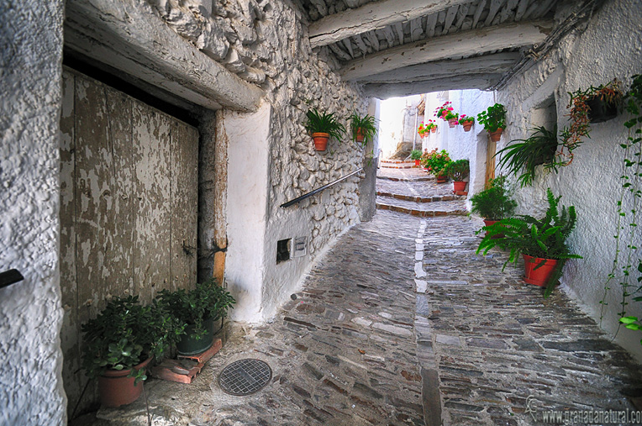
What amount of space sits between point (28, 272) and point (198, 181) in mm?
1592

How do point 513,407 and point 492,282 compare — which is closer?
point 513,407

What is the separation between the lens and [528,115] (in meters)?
3.46

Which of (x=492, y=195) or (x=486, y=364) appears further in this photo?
(x=492, y=195)

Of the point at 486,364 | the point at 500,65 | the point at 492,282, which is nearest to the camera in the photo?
the point at 486,364

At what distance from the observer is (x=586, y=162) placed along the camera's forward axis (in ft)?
7.62

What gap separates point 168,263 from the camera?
6.82ft

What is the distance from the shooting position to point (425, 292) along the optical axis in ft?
9.46

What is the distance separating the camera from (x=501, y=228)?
2695 mm

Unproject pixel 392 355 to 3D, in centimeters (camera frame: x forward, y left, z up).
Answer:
(206, -54, -107)

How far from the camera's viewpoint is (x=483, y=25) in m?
2.92

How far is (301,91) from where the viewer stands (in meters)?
2.81

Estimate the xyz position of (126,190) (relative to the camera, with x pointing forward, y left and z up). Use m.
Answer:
(1.72, 1.22, 0.14)

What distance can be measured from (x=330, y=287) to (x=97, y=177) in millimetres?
2169

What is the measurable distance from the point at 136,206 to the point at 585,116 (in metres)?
3.34

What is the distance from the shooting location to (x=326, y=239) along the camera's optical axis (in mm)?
3624

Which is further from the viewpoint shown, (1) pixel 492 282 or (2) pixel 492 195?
(2) pixel 492 195

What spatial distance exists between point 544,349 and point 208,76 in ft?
9.67

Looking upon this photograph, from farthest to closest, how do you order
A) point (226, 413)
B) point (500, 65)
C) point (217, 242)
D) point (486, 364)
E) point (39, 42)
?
point (500, 65) > point (217, 242) > point (486, 364) > point (226, 413) > point (39, 42)

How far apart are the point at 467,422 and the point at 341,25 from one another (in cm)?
326

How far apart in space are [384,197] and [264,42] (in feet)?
18.1

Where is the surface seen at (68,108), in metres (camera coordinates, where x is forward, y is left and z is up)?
(1.38, 1.28, 0.53)

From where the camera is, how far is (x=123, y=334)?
4.59 ft
